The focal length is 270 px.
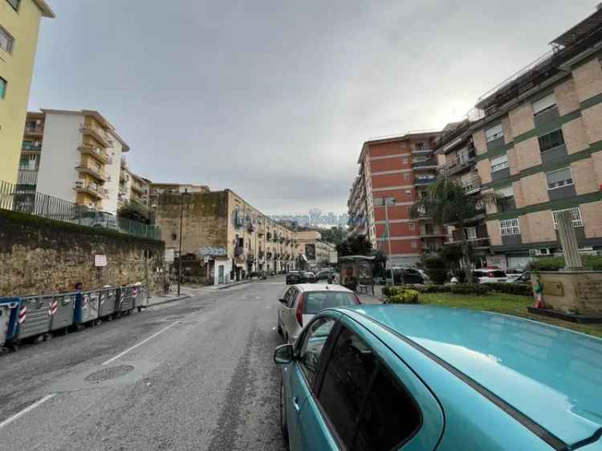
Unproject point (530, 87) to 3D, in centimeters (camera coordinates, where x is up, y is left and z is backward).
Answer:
(1223, -2043, -2405)

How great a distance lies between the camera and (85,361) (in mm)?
6367

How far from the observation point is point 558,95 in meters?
21.3

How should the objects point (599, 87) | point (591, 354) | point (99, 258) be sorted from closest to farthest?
1. point (591, 354)
2. point (99, 258)
3. point (599, 87)

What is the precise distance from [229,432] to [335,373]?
240 cm

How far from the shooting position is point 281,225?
77.4m

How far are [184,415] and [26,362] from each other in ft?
18.7

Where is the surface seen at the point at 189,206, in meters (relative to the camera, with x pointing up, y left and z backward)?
(2.86, 16.88, -41.09)

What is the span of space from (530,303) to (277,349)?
45.2 ft

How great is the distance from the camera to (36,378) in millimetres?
5453

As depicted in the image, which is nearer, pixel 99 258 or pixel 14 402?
pixel 14 402

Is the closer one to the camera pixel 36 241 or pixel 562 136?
pixel 36 241

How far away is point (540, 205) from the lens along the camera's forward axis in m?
22.6

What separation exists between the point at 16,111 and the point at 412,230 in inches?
1676

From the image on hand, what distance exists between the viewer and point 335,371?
81.4 inches

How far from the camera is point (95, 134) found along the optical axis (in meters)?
39.6

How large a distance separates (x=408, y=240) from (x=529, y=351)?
4169 cm

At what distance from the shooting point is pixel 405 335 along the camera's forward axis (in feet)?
5.26

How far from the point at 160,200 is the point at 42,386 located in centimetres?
4044

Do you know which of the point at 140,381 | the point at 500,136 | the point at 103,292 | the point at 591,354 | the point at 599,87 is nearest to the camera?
the point at 591,354

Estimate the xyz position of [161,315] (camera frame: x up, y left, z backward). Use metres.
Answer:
(-4.32, 6.67, -12.96)

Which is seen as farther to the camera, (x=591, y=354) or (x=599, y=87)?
(x=599, y=87)

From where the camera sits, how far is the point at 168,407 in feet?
13.4
